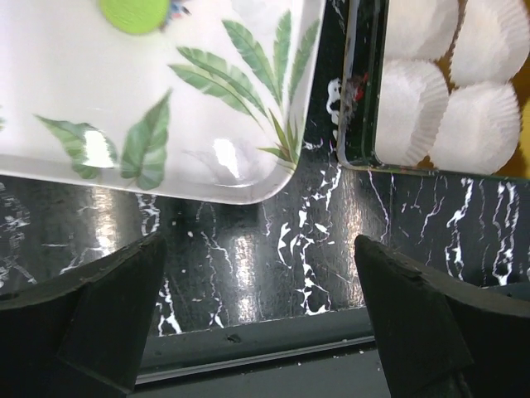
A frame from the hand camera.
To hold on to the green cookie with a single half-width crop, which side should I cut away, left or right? Right
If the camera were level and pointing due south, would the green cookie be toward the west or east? East
